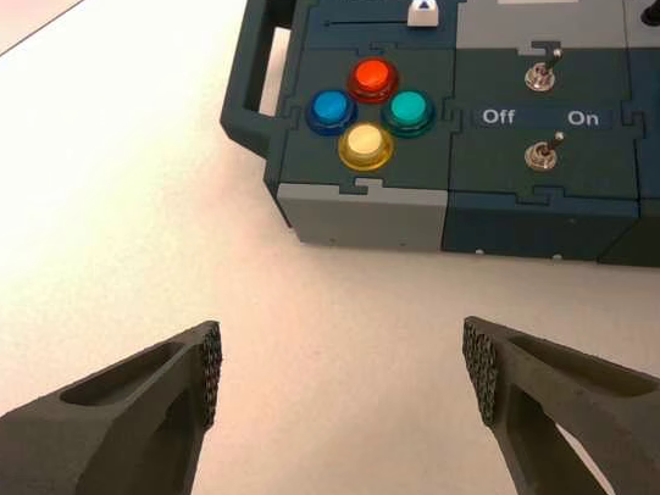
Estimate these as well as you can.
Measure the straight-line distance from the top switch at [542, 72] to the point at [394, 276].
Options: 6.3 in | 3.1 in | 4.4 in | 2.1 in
6.3 in
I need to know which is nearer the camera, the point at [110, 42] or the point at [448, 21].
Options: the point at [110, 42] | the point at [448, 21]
the point at [448, 21]
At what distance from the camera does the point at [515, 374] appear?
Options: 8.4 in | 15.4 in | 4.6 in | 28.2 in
4.6 in
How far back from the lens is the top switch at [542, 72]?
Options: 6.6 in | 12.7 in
12.7 in
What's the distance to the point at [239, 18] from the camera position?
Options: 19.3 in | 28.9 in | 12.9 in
19.3 in
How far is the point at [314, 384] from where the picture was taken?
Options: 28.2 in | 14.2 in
14.2 in
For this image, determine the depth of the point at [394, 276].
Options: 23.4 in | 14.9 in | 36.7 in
14.9 in
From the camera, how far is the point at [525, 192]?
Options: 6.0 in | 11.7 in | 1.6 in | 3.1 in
11.7 in
